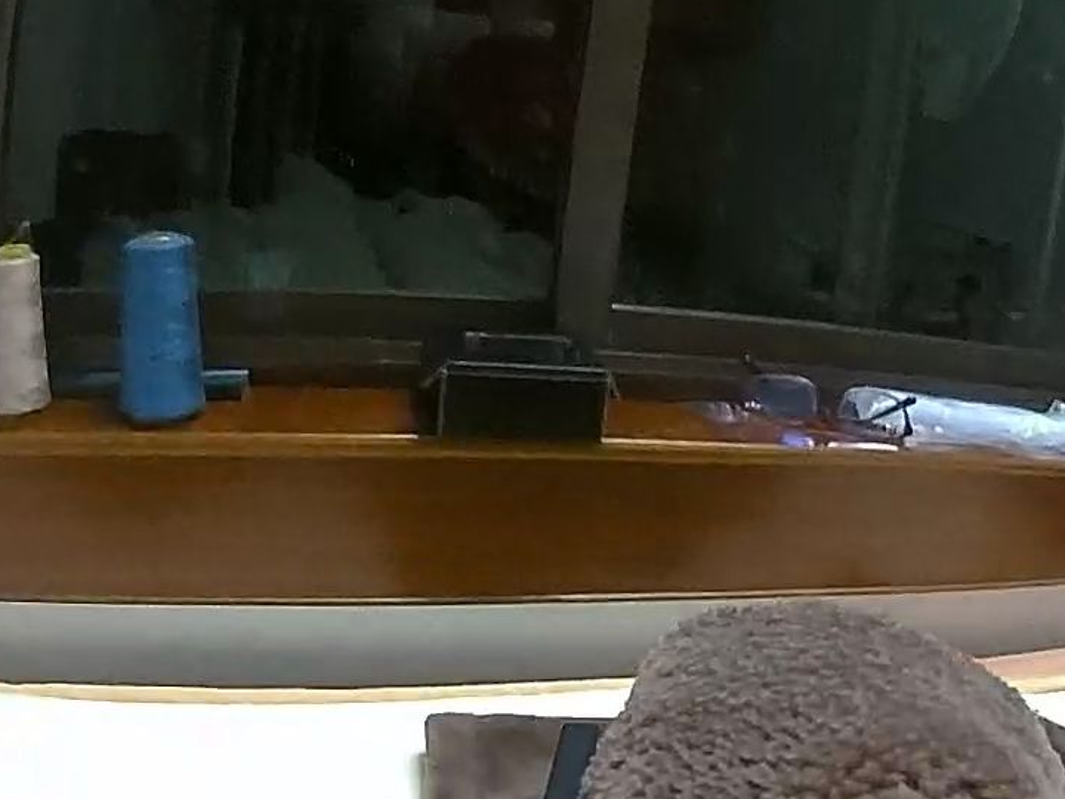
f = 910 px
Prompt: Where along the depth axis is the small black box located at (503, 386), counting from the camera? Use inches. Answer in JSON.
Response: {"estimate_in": 22.3}

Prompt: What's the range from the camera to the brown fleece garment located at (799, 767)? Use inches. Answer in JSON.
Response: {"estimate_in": 3.2}

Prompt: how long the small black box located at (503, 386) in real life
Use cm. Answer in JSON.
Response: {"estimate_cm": 11.9}

